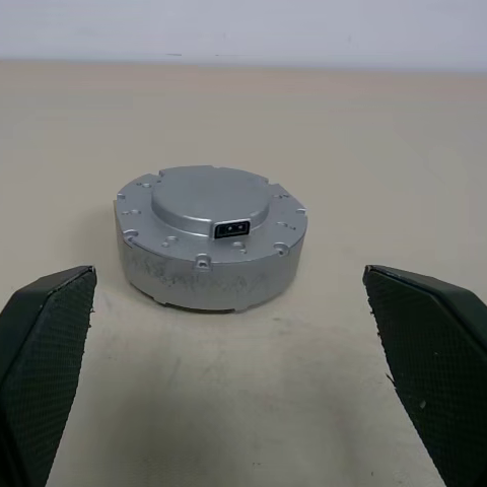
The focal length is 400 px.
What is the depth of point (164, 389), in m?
0.153
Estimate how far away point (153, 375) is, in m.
0.157
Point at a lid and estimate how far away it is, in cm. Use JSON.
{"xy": [213, 198], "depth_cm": 18.9}
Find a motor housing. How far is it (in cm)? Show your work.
Position in the image: (211, 239)
Endpoints: (118, 238), (304, 238)
Span in the image = 304 - 118 = 186 px
Physical span ≈ 8.4 cm
Distance from the camera = focal length × physical span / span in the image = 400 × 8.4 / 186 = 18.1 cm
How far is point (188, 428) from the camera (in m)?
0.139
